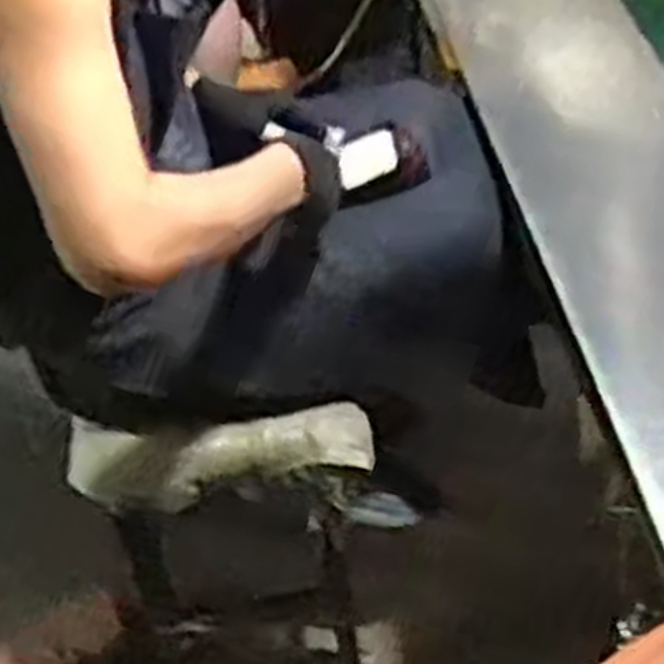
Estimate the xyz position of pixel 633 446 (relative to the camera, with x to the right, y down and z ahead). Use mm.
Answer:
(247, 94, 994)

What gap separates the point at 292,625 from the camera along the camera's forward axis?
1631 mm

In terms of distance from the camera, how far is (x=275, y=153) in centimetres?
112.4

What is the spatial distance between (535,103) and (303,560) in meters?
0.674

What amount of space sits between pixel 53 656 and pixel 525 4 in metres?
1.105

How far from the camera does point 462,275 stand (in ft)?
4.438

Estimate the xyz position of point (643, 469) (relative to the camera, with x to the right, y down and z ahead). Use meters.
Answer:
(0.254, 0.112, 0.986)

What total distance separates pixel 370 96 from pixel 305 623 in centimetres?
72.9

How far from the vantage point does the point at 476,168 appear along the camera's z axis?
132.3 centimetres

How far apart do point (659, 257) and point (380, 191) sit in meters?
0.302

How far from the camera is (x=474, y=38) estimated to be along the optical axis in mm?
1759

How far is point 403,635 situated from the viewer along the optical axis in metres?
1.659

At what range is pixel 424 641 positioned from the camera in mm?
1654

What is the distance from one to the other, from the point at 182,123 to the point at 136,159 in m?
0.317

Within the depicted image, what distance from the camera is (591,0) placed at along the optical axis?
5.487 feet

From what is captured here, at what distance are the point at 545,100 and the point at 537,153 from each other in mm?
120

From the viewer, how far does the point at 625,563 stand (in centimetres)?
157.6

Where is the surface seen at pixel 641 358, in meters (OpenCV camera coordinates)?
(0.271, 0.023, 1.066)
